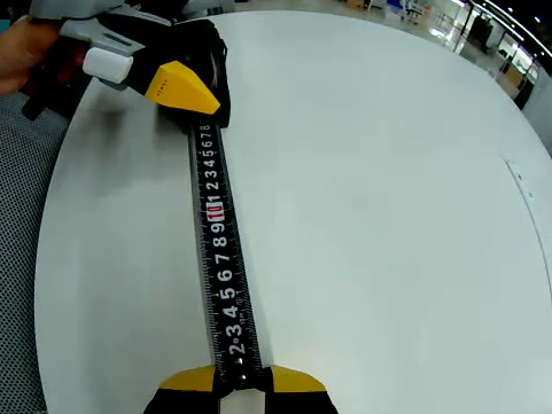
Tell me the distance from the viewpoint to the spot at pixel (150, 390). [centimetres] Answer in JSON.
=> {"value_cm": 9.9}
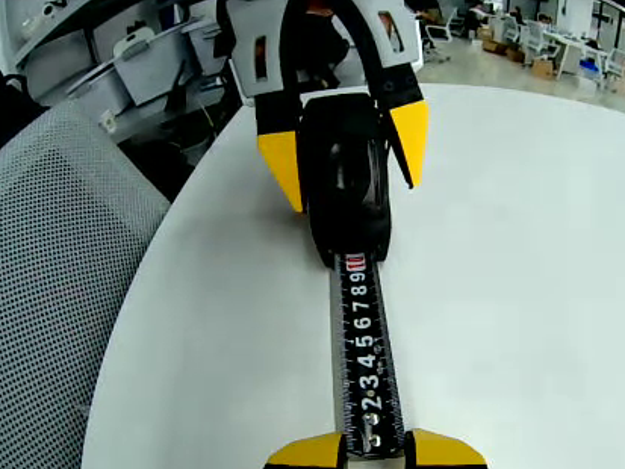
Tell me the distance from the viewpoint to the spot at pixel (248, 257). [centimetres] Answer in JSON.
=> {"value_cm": 21.1}
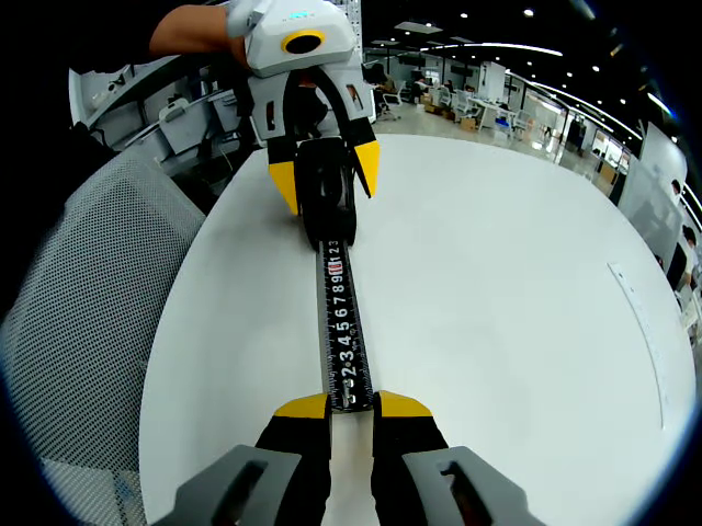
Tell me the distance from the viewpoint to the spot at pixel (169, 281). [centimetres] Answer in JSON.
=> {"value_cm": 21.0}
